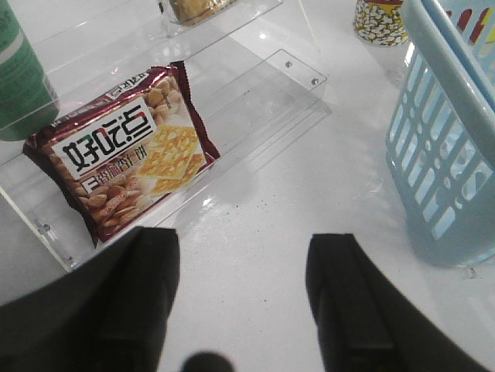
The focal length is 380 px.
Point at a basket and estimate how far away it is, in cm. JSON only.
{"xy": [441, 136], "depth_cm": 30.5}
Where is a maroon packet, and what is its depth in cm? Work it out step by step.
Location: (117, 154)
Edges: (63, 191), (195, 109)
Apparent size = sqrt((195 - 63)^2 + (191 - 109)^2) = 155 px
Real size: about 13.6 cm
Distance from the camera = focal length * real size / apparent size = 380 * 13.6 / 155 = 33.3 cm
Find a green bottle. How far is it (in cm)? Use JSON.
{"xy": [28, 105], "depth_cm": 29.6}
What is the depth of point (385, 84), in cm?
50.3
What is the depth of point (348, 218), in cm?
39.1
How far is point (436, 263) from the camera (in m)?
0.364
